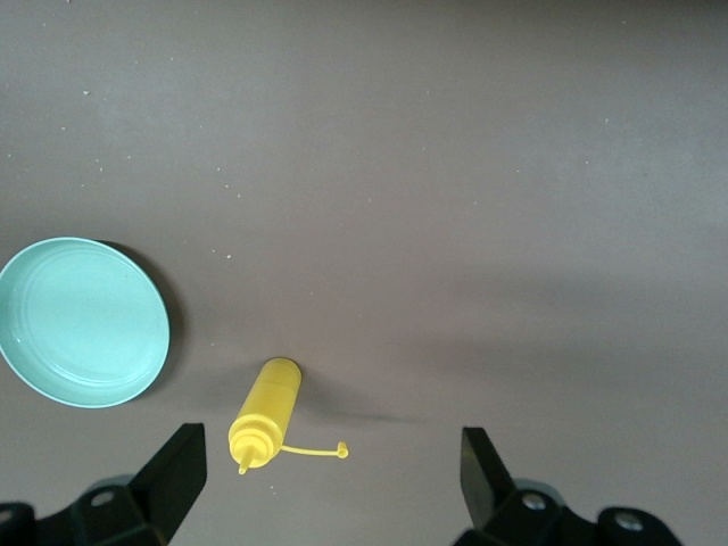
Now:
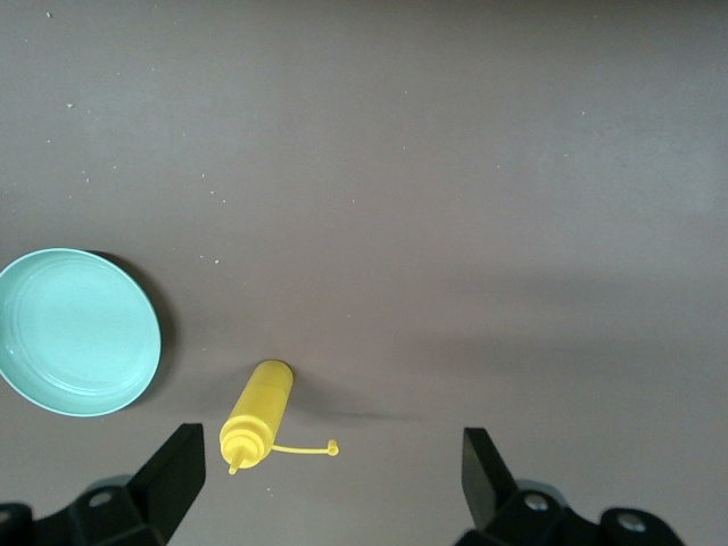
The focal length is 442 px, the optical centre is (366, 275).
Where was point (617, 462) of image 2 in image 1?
[623, 473]
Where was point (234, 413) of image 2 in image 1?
[244, 411]
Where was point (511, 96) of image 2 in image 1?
[534, 100]
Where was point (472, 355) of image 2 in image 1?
[483, 360]
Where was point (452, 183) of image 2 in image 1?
[470, 186]
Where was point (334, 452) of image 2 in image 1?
[344, 454]
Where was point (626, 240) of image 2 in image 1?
[643, 250]
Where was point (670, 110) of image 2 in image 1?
[695, 120]
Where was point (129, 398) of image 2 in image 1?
[135, 391]
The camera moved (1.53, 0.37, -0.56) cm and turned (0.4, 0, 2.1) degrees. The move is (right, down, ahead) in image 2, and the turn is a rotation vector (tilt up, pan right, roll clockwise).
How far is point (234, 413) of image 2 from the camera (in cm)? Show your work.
Same point in image 1: (244, 411)
Lens distortion: small
With the camera's turn undone = (244, 411) rotated by (-0.4, 0, -2.1) degrees = (249, 419)
Parallax in x = 249 - 234 = 15 px
Pixels from centre = 249 - 366 = -117 px
Depth = (focal length * move right - pixels from centre * move ahead) / parallax = (442 * 1.53 - (-117) * (-0.56)) / 15 = (676.26 - 65.52) / 15 = 610.74 / 15 = 40.7 cm
